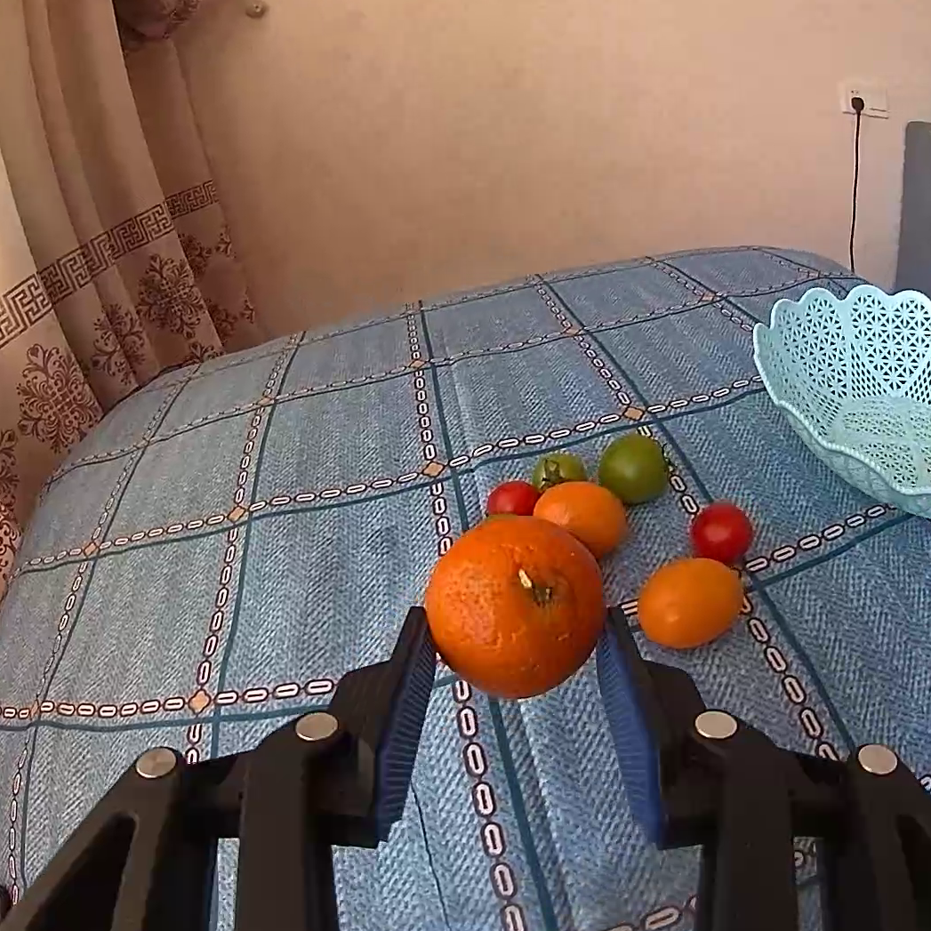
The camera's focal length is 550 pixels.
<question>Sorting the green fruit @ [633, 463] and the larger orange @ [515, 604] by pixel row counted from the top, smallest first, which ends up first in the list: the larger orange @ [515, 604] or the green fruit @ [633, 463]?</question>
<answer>the green fruit</answer>
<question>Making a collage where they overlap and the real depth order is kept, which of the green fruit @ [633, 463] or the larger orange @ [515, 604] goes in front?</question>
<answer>the larger orange</answer>
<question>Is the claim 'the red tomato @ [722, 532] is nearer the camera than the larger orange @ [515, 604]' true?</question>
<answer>no</answer>
